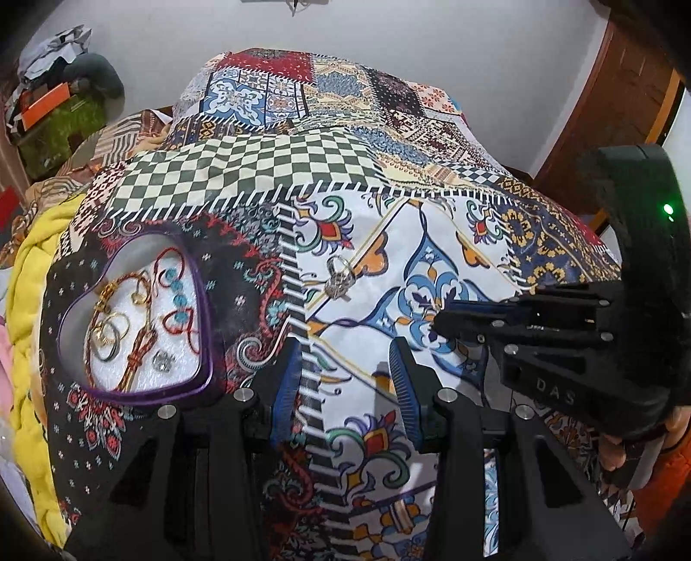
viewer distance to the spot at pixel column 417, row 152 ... 12.5 in
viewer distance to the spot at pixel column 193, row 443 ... 2.4 in
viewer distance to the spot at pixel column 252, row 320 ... 5.6 in
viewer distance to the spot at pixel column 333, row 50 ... 38.3 in
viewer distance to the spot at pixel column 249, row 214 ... 7.1 in
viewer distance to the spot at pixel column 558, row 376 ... 2.8 in
